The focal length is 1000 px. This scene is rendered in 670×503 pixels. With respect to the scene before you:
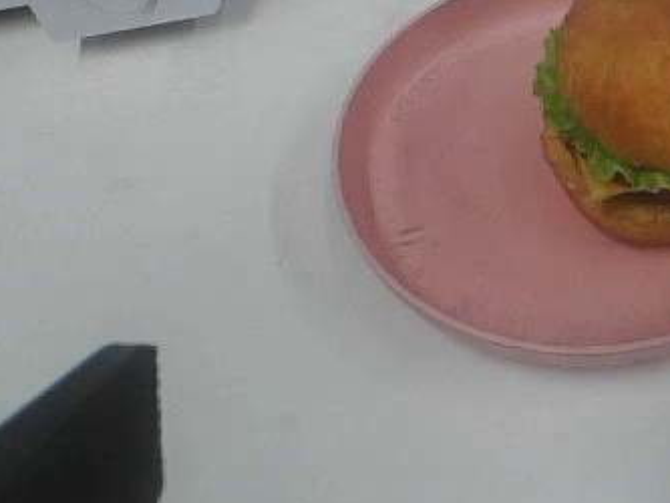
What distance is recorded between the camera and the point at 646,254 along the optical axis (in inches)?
15.47

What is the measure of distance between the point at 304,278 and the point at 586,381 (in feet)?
0.415

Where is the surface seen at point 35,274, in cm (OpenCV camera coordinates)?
(-13.2, 0.9, 47.0)

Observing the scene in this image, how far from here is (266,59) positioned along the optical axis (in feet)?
1.690

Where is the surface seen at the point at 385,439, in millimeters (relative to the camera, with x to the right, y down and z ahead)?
(19, 69, 382)

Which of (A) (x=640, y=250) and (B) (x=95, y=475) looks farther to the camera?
(A) (x=640, y=250)

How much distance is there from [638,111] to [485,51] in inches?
5.77

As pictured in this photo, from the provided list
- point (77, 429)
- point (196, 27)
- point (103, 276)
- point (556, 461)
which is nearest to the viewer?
point (77, 429)

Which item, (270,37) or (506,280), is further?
(270,37)

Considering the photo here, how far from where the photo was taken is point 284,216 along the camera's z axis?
1.489 feet

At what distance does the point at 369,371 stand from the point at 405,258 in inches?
1.98

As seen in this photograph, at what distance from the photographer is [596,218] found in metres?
0.391

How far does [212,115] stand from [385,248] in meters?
0.130

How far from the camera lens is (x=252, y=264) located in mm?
443

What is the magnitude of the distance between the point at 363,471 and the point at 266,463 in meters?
0.037

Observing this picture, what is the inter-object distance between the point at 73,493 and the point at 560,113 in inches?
12.05

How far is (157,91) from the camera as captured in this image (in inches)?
20.49

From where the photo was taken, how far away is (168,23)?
0.548m

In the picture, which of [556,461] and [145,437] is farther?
[556,461]

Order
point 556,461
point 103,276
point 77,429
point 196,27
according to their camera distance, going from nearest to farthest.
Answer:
point 77,429
point 556,461
point 103,276
point 196,27

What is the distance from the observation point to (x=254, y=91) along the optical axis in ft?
1.654

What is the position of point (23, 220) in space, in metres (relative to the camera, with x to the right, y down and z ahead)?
(-0.144, -0.016, 0.491)

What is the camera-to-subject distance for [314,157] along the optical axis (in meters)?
0.470
